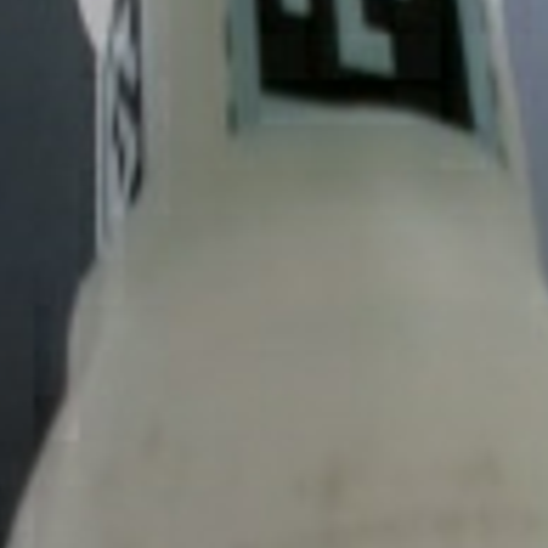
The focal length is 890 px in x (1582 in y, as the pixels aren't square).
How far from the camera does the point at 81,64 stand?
26.3 cm

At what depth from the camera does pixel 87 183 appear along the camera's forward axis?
0.290m

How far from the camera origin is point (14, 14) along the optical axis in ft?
0.826

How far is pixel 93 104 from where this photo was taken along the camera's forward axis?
272mm

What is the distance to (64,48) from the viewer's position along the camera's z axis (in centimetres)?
26.0

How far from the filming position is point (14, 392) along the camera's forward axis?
0.352 metres

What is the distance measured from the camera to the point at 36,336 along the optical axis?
333mm
